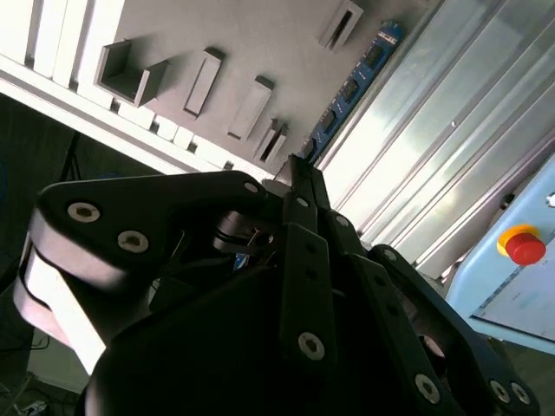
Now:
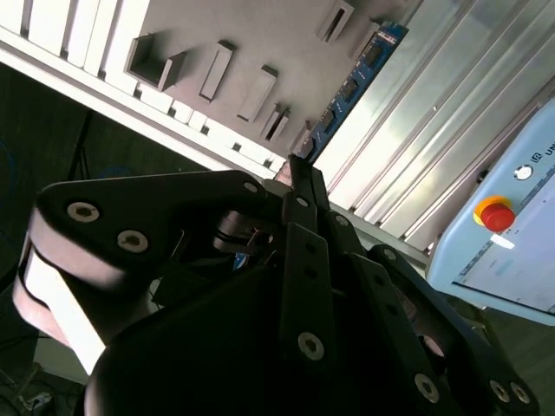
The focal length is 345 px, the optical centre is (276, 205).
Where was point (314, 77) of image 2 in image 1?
[316, 89]
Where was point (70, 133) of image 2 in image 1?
[62, 139]
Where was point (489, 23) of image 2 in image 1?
[520, 28]
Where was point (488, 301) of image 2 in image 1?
[509, 335]
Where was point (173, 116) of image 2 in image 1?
[155, 132]
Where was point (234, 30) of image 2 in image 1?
[223, 36]
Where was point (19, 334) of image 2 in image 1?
[11, 346]
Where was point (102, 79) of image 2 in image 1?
[74, 91]
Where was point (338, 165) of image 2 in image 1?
[343, 186]
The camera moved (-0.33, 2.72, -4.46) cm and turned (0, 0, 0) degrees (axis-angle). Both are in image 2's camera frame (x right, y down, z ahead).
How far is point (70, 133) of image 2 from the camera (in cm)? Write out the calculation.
In image 1: (62, 139)
Lens distortion: small
Without the rotation = (62, 139) rotated by (0, 0, 0) degrees = (62, 139)
Disparity in x = 62 − 70 = -8 px, too small to triangulate
Estimated depth ≈ 125.9 cm
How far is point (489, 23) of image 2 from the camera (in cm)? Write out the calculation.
In image 1: (520, 28)
Lens distortion: small
Without the rotation = (520, 28) rotated by (0, 0, 0) degrees = (520, 28)
Disparity in x = 520 − 489 = 31 px
Pixels from centre = 520 − 276 = 244 px
Depth = (focal length × move right − pixels from centre × move ahead) ÷ disparity = (345 × (-0.33) − 244 × (-4.46)) ÷ 31 = (-113.85 − (-1088.24)) ÷ 31 = 974.39 ÷ 31 = 31.4 cm
